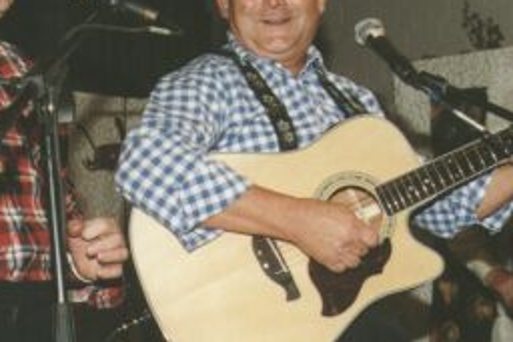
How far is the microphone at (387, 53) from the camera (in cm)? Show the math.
Edges: (356, 22), (420, 76)
Real size parallel to the image plane ~ 18.1 cm
Size in the image = sqrt((420 - 356)**2 + (76 - 22)**2) = 84 px
Focal length ~ 1060 px
Depth = focal length * real size / size in the image = 1060 * 18.1 / 84 = 228.4 cm
